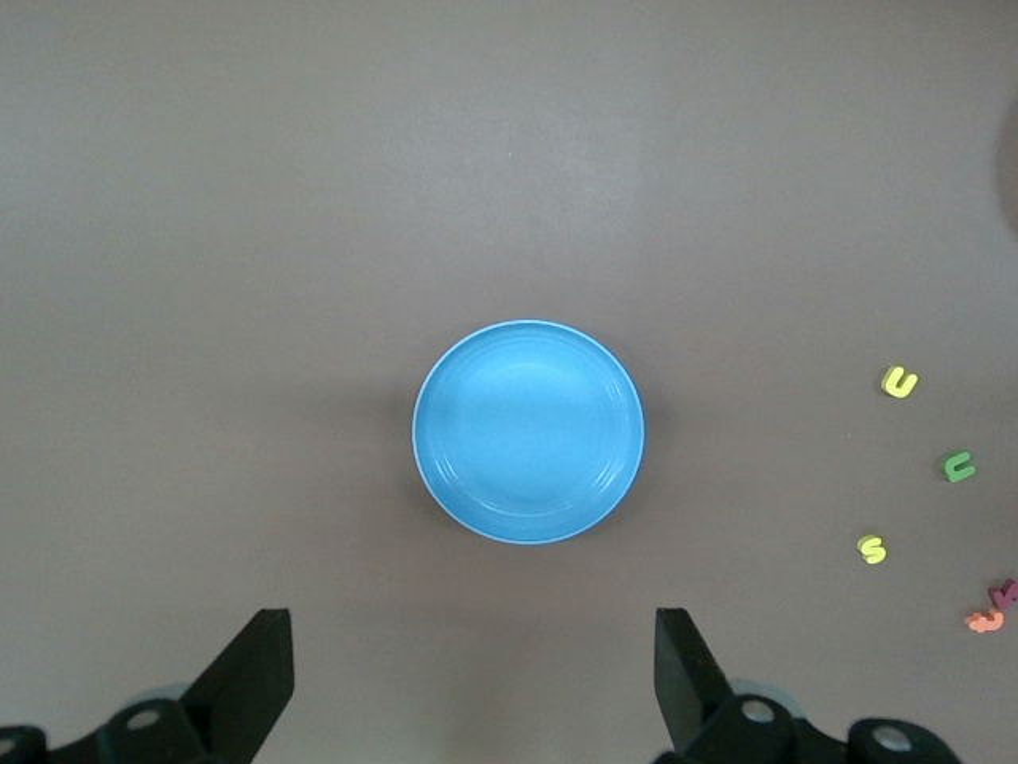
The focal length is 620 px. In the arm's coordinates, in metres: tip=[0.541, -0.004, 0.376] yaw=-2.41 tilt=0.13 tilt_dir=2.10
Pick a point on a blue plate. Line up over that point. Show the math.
Blue plate: at (530, 432)
Spot straight below the gripper: (512, 367)
Error right in the image: about 0.014 m
Error up in the image: about -0.057 m
Image right, in the arm's axes = (cos(yaw), sin(yaw)) = (cos(-2.41), sin(-2.41)) = (-0.744, -0.668)
Image up, in the arm's axes = (-sin(yaw), cos(yaw)) = (0.668, -0.744)
Move = error right * image right + error up * image up = 0.014 * (-0.744, -0.668) + (-0.057) * (0.668, -0.744) = (-0.048, 0.033) m
Target = tip + move = (0.541, -0.004) + (-0.048, 0.033) = (0.493, 0.029) m
Length of the move = sqrt((-0.048)^2 + 0.033^2) = 0.058 m
Already lined up (within 0.02 m)? 0.058 >= 0.02, so no
